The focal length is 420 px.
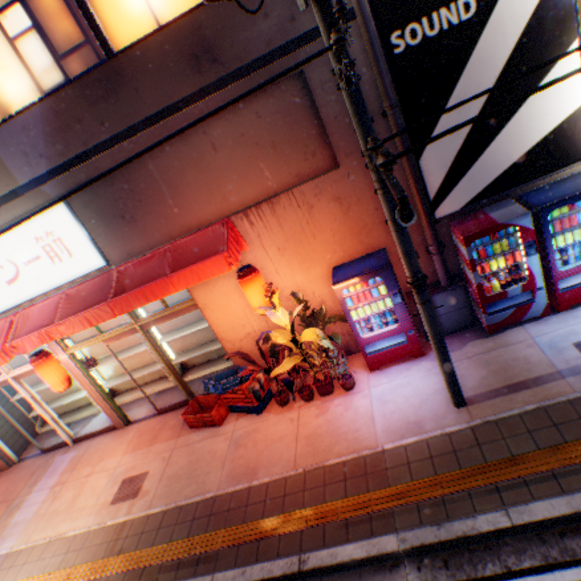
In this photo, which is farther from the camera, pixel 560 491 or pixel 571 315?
pixel 571 315

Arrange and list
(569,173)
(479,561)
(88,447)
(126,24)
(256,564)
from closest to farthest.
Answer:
(479,561)
(256,564)
(569,173)
(126,24)
(88,447)

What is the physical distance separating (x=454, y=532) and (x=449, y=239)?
16.7 ft

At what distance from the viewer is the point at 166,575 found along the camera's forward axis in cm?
626

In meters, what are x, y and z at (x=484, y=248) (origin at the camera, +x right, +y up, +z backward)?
(3.38, 0.70, -7.32)

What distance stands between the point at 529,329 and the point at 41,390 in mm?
13178

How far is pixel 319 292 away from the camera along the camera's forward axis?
868cm

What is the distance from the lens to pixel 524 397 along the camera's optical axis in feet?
20.5

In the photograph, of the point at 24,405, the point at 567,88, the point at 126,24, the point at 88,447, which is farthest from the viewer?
the point at 24,405

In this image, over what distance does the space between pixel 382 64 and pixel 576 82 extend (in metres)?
3.01

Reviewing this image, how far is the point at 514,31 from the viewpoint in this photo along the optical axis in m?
6.42

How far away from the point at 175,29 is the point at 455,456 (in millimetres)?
7710

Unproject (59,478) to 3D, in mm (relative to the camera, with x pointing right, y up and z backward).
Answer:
(-5565, -4557, -10128)

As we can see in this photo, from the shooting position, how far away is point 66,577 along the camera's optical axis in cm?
711

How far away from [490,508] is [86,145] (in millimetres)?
8486

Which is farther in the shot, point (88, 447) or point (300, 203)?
point (88, 447)

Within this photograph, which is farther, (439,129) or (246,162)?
(246,162)

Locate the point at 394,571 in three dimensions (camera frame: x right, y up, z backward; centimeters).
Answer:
(131, -353, -503)

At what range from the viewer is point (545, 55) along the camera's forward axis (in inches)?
256

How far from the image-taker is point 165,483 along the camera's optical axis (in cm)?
820

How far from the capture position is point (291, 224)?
8.13 meters

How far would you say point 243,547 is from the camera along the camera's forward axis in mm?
6090

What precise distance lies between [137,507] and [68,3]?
912 cm
